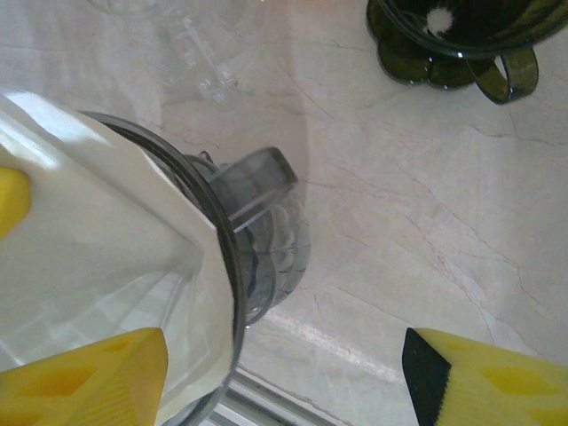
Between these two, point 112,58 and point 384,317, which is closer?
point 384,317

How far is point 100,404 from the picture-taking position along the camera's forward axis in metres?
0.06

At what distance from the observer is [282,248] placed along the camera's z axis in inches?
10.32

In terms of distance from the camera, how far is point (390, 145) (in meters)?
0.24

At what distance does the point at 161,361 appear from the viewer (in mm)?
90

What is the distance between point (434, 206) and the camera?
242 millimetres

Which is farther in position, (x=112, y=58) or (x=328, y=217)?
(x=112, y=58)

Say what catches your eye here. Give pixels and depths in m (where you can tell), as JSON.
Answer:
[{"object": "dark green dripper", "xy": [453, 40]}, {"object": "coffee filter", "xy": [89, 240], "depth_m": 0.115}]

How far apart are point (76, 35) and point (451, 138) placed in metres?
0.31

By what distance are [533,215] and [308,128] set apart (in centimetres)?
16.3

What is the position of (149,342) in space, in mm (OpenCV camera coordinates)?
(-31, 31, 83)

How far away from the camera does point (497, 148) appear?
23.2 cm

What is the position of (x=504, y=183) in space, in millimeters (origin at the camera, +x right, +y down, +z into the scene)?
(151, -21, 232)

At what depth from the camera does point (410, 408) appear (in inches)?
9.93

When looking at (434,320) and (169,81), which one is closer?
(434,320)

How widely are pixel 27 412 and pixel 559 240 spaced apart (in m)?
0.28

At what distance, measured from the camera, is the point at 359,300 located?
0.26m

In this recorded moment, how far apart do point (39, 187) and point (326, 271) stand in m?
0.19
